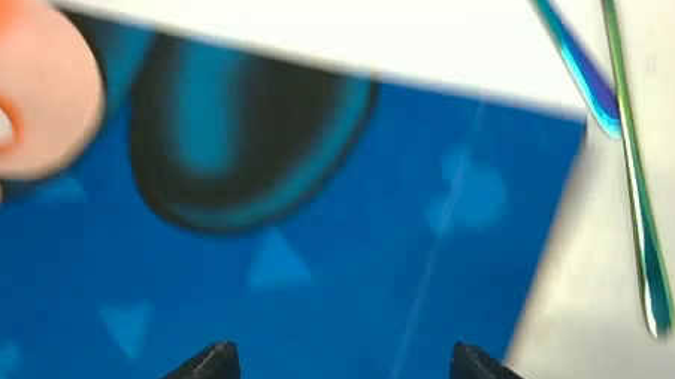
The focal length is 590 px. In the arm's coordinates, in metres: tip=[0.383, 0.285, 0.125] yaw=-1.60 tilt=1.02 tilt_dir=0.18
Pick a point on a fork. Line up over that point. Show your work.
Fork: at (630, 142)
Spot straight below the gripper: (434, 351)
Offset right in the picture ≈ 0.085 m
Offset up in the picture ≈ 0.086 m
Picture right, in the arm's axes = (cos(yaw), sin(yaw)) = (cos(-1.60), sin(-1.60)) = (-0.029, -1.000)
Picture up, in the arm's axes = (-sin(yaw), cos(yaw)) = (1.000, -0.029)
Move = offset right * picture right + offset up * picture up = 0.085 * (-0.029, -1.000) + 0.086 * (1.000, -0.029) = (0.084, -0.087) m
Goal = tip + move = (0.383, 0.285) + (0.084, -0.087) = (0.467, 0.198) m
Length of the move = sqrt(0.084^2 + (-0.087)^2) = 0.121 m
Lined up before the move (within 0.02 m)? 0.121 >= 0.02, so no
